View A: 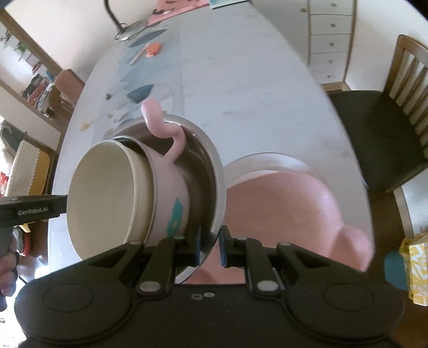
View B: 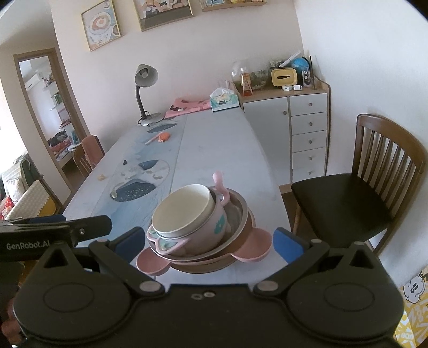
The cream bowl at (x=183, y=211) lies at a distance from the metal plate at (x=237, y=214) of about 9.6 cm.
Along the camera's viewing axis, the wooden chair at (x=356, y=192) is 76.7 cm out.
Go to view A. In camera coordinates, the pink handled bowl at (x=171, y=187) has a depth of 13.9 cm.
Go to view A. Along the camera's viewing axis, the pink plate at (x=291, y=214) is 25.0 cm out.
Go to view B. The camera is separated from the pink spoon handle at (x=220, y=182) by 36.5 cm.
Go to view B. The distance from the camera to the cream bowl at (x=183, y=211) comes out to 31.8 cm.
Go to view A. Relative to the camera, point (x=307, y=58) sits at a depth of 90.1 cm.
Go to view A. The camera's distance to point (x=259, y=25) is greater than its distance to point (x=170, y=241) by 38.3 cm.
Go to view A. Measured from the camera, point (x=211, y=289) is 5.6 cm away.
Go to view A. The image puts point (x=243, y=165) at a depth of 29.1 cm.
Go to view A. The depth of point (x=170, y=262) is 7.3 cm.
